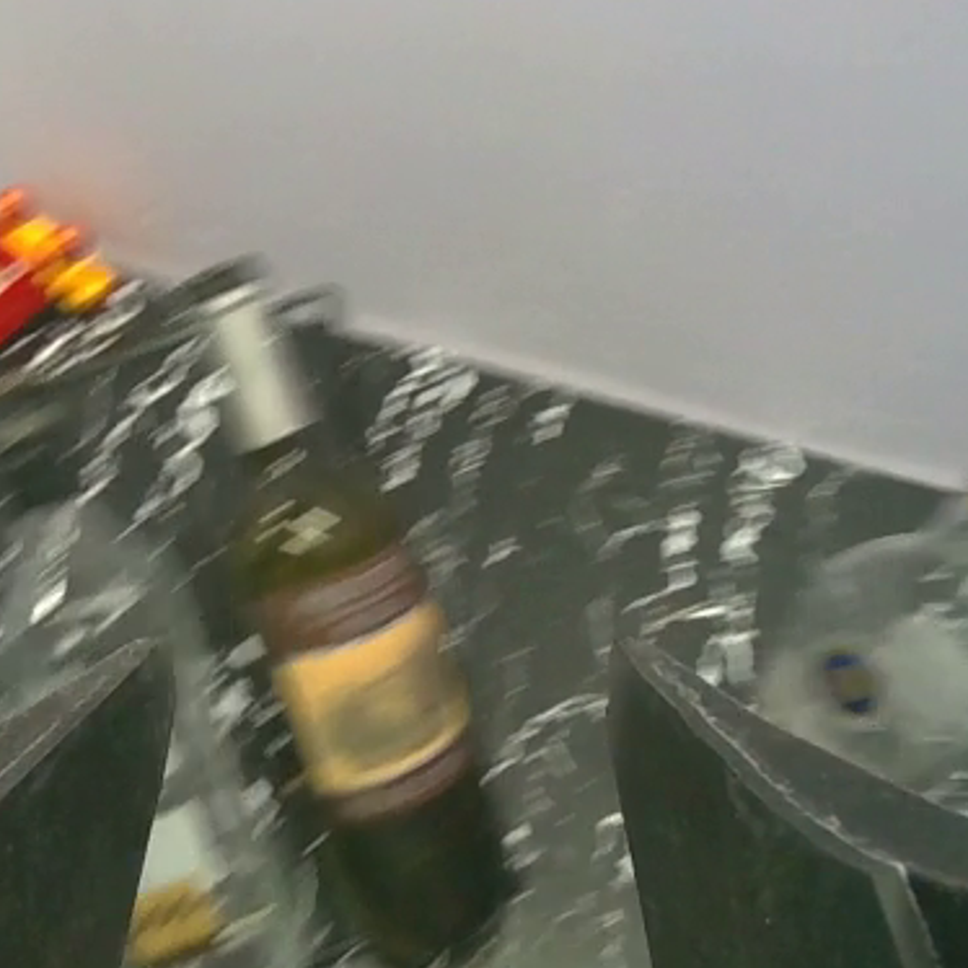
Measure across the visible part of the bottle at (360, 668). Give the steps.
Real size ≈ 29.6 cm
Endpoints: (242, 262), (446, 961)
Apparent size = √((446 - 242)² + (961 - 262)²) = 728 px
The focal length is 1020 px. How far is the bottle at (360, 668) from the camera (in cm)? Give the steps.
Depth = focal length · real size / apparent size = 1020 · 29.6 / 728 = 41.5 cm
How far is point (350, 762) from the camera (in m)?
0.397
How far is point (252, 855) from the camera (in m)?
0.408
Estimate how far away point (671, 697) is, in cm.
11.7
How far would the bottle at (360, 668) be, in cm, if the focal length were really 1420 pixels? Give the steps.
Depth = focal length · real size / apparent size = 1420 · 29.6 / 728 = 57.7 cm
